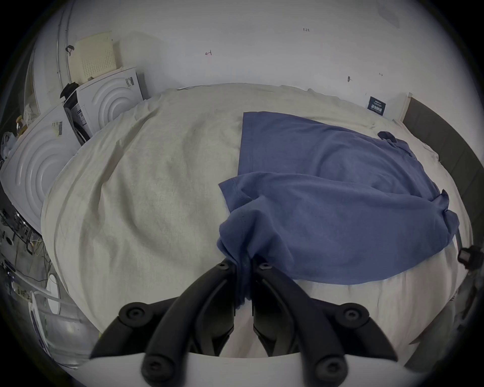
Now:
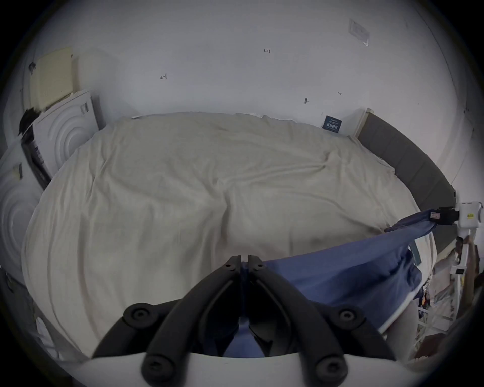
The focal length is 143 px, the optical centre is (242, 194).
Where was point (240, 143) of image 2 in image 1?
[288, 100]
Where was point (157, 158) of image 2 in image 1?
[205, 104]
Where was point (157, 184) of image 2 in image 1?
[205, 117]
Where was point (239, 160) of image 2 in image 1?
[288, 108]
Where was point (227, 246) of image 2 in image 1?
[280, 161]
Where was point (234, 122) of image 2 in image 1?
[280, 89]
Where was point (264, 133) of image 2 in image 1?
[311, 98]
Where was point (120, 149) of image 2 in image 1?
[166, 104]
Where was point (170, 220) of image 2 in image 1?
[216, 138]
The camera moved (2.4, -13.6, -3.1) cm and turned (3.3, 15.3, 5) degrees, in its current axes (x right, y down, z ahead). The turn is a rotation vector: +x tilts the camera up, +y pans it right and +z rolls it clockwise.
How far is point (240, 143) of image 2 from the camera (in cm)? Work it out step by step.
In image 1: (288, 100)
Lens distortion: too large to triangulate
Estimated depth ~ 51.1 cm
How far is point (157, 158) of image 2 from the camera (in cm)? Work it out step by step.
In image 1: (205, 104)
Lens distortion: too large to triangulate
Estimated depth ~ 39.5 cm
